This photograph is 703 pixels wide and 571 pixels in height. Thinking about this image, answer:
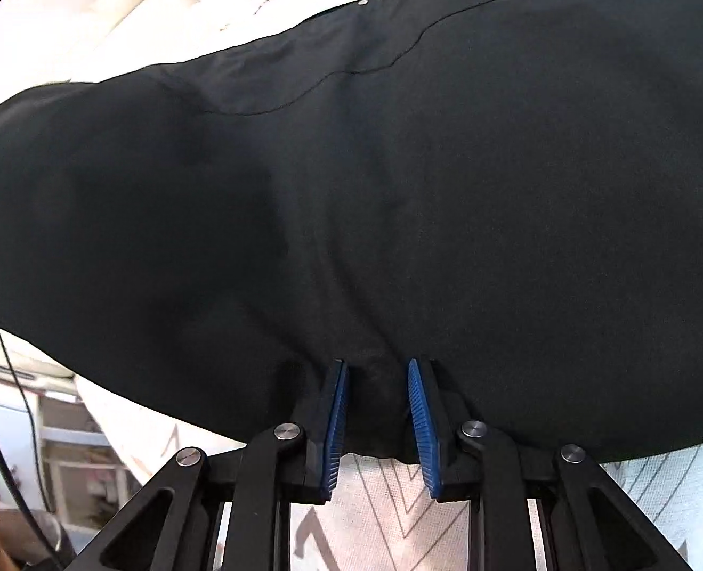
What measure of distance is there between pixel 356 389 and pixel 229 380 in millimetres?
55

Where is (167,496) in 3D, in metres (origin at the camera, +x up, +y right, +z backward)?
(-0.047, -0.043, -0.055)

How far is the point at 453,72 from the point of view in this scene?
0.129 m

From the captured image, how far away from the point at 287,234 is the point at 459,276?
0.081m

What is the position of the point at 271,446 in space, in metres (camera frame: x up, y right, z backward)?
(-0.039, -0.020, -0.071)

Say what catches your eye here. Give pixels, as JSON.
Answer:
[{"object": "bedspread", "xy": [397, 515]}]

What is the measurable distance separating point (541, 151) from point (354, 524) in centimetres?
16.9

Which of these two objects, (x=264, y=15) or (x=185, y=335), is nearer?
(x=185, y=335)

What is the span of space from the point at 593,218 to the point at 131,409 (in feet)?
1.262

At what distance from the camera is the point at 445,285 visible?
11.6 centimetres

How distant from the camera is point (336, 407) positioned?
0.091m

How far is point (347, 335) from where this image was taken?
0.420 ft

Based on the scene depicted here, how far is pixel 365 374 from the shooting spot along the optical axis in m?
0.119

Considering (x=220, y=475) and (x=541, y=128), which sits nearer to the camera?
(x=220, y=475)

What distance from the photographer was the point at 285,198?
158mm

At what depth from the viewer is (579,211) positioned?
0.307ft

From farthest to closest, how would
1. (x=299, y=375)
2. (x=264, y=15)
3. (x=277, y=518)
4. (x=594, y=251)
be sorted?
(x=264, y=15), (x=299, y=375), (x=594, y=251), (x=277, y=518)

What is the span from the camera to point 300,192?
0.156 metres
